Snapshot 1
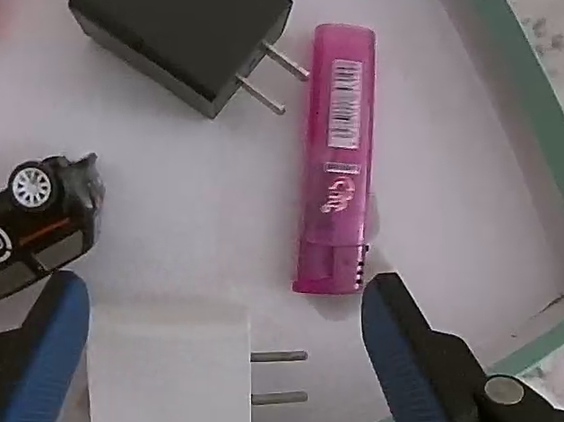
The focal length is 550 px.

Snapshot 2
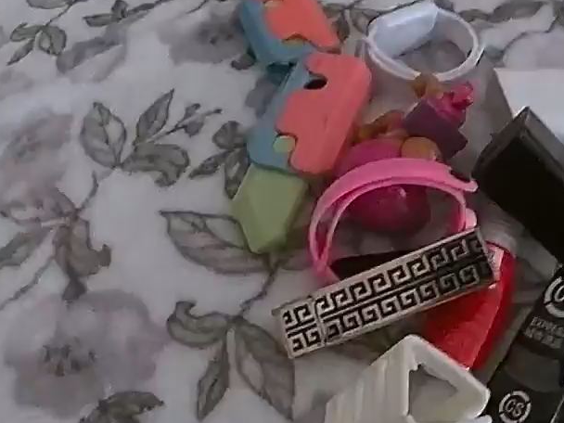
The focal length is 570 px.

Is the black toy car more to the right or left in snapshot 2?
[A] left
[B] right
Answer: [B] right
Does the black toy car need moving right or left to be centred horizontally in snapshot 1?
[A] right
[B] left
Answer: [A] right
